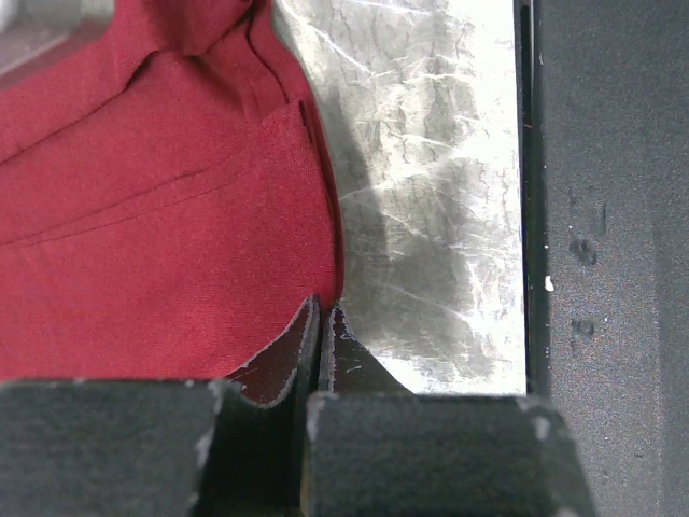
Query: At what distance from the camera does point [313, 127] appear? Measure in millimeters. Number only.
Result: 171
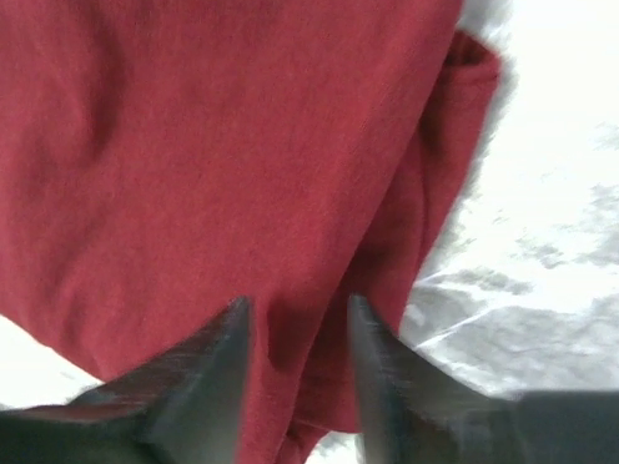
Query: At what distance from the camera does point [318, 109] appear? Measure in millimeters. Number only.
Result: 160
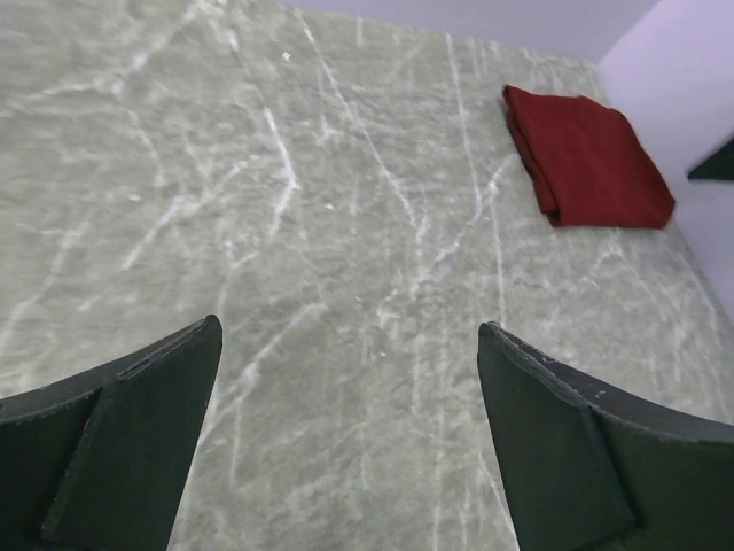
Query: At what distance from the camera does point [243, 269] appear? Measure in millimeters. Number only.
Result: 393
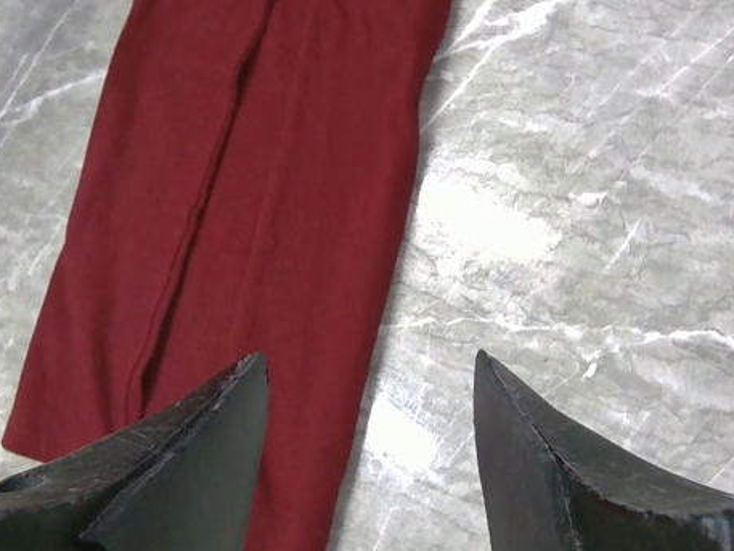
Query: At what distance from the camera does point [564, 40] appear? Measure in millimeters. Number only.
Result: 322
